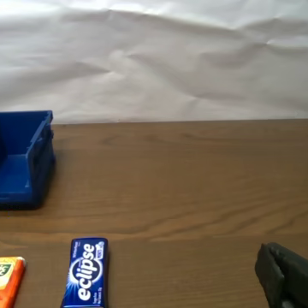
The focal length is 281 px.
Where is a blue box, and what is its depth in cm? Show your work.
Pixel: (86, 273)
Endpoints: (68, 272), (107, 273)
Size in pixels = sqrt((107 - 68)**2 + (273 - 272)**2) = 39 px
True size ~ 3.6 cm
Distance from the camera = focal length * true size / size in pixels = 281 * 3.6 / 39 = 25.9 cm
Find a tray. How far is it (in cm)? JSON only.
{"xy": [42, 163], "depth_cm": 39.4}
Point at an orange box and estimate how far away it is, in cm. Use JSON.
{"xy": [8, 274], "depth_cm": 26.8}
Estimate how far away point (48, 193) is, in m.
0.40
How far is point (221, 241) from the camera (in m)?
0.33
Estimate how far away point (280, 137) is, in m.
0.57
